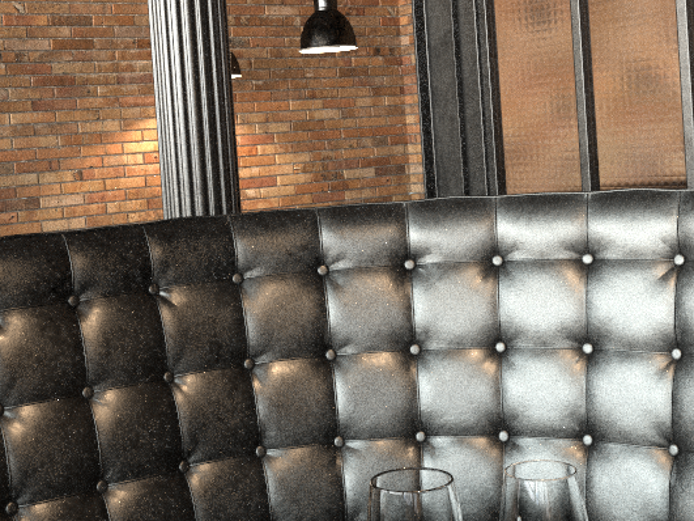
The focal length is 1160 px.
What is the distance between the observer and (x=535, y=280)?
234 centimetres

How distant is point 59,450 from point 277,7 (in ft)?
19.8

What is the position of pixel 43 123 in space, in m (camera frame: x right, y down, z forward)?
(-1.81, -0.81, 6.80)

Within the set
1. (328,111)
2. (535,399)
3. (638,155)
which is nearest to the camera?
(535,399)

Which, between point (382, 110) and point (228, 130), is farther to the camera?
point (382, 110)

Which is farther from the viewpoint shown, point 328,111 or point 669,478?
point 328,111

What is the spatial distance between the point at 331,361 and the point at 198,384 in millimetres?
285

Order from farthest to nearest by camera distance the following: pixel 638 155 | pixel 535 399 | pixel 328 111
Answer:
pixel 328 111
pixel 638 155
pixel 535 399

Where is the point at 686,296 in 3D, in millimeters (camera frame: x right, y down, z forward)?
(623, 64, 2178)

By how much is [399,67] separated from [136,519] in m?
6.60

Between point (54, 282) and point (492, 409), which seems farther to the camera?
point (492, 409)

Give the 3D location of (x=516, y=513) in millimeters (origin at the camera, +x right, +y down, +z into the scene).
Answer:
(164, 244, 1157)

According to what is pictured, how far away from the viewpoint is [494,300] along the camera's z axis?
2.37 m

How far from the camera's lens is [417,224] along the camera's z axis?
241cm

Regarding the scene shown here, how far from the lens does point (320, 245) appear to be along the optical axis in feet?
7.92

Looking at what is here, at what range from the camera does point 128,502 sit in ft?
7.16

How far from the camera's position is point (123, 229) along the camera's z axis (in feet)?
7.46

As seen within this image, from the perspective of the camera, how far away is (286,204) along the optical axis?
310 inches

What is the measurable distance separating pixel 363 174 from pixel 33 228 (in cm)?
253

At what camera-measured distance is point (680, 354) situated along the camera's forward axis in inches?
86.5

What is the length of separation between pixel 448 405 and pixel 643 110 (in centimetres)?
93

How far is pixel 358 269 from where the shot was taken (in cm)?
241

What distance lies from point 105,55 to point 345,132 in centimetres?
191
